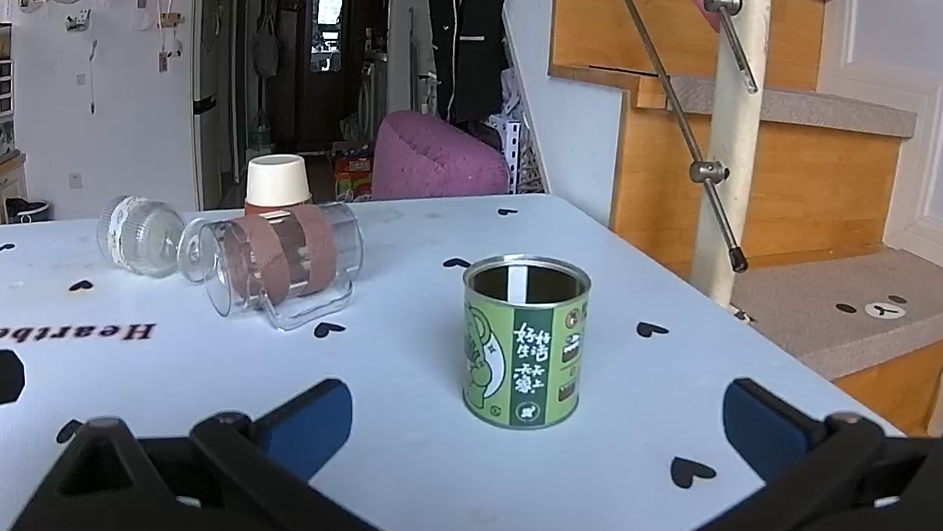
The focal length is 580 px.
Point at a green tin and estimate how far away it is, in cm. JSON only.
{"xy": [525, 342], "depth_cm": 30.8}
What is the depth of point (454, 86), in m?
1.210
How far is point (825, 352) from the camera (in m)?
0.531
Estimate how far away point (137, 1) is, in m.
2.153
